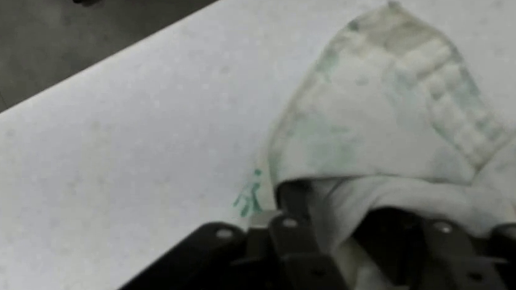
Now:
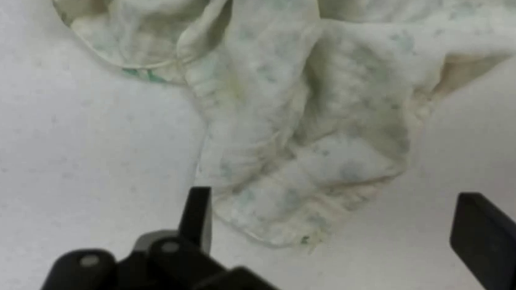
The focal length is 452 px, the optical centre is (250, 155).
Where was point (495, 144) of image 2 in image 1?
out of view
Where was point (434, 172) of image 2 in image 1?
out of view
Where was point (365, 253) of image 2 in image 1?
out of view
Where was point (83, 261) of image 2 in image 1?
on the gripper
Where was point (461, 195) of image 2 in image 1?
on the gripper
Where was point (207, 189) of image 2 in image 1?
on the gripper
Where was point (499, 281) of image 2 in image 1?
on the gripper
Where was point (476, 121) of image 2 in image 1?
out of view
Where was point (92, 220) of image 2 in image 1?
out of view
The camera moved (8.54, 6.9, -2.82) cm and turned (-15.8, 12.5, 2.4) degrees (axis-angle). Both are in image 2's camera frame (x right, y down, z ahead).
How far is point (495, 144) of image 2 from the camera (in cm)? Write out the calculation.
In image 1: out of view, so can't triangulate
Depth ~ 28.0 cm
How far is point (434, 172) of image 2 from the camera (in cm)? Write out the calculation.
In image 1: out of view, so can't triangulate
Depth ~ 28.3 cm
